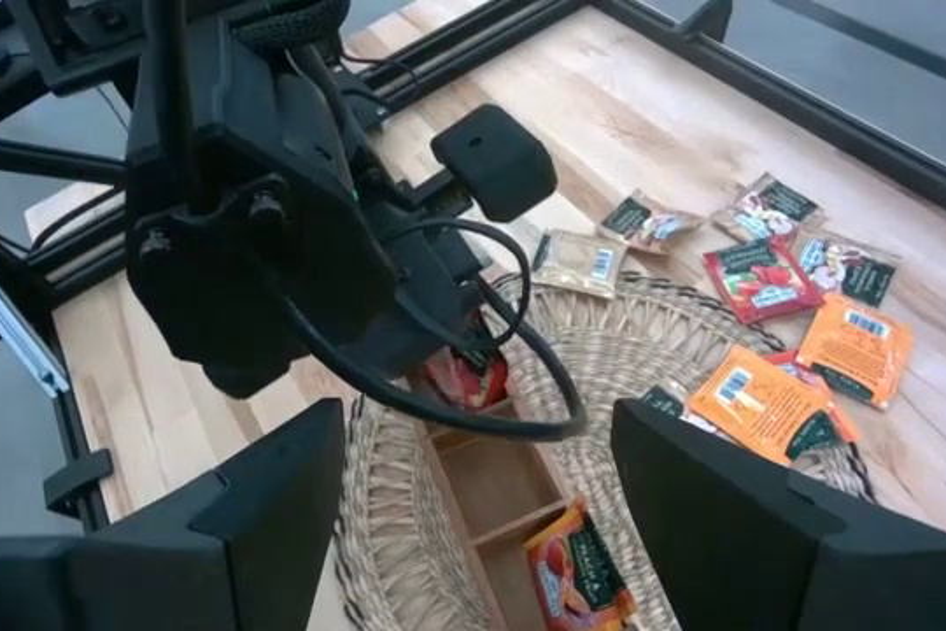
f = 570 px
The span of the red strawberry sachet @ (762, 283) from edge to edge is 69 millimeters.
The orange sachet @ (855, 347) lies at roughly 419 millimeters from the camera.
